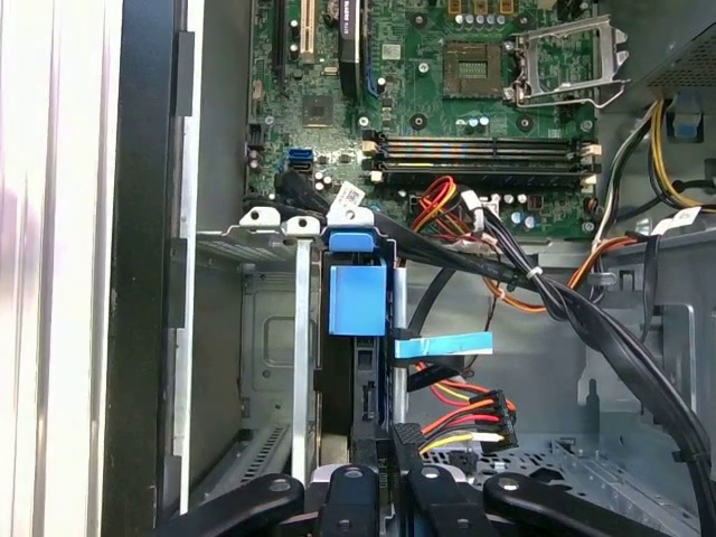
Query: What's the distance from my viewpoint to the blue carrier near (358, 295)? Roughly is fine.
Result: It's about 0.17 m away.
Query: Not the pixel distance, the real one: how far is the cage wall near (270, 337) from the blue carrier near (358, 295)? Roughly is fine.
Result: About 0.17 m apart.
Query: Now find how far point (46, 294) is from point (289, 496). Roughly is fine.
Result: About 0.32 m apart.
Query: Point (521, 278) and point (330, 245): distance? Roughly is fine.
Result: It comes to 0.14 m.
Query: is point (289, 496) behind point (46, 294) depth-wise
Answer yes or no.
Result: No
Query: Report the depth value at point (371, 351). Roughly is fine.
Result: About 0.17 m.
